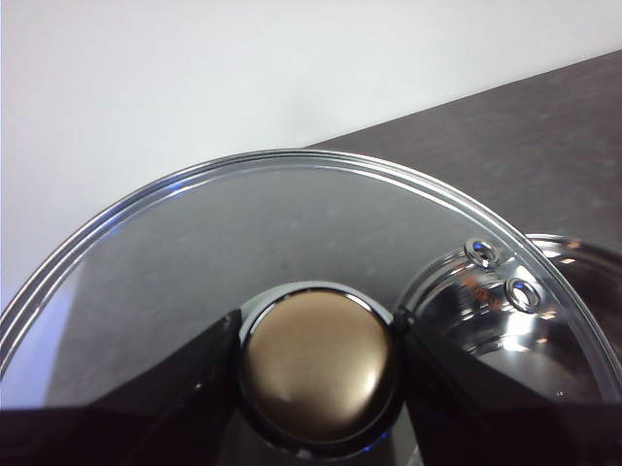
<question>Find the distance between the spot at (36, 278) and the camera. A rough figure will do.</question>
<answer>Close to 16 cm.</answer>
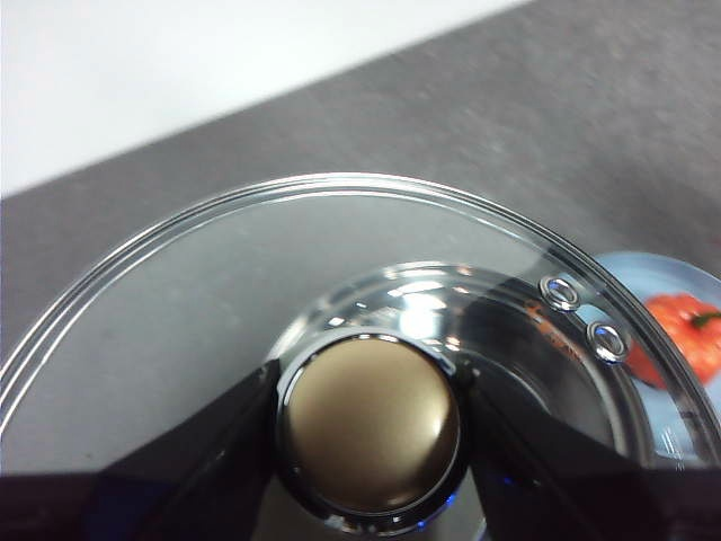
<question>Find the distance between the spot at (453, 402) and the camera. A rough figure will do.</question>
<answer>Close to 11 cm.</answer>
